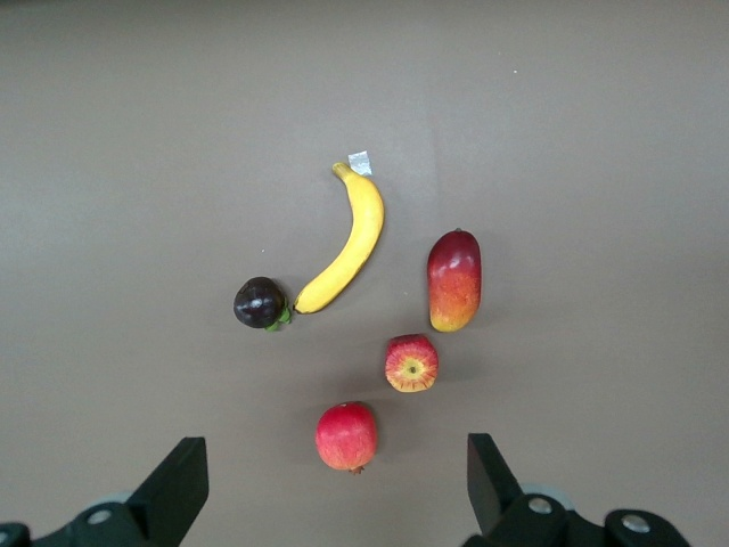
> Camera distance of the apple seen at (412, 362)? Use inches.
20.1 in
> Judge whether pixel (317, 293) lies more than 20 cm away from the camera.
yes
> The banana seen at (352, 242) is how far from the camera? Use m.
0.522 m
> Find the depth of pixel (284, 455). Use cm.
59.4 cm
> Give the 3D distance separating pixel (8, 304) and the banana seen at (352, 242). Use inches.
18.7 in
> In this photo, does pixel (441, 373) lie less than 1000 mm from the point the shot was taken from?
yes
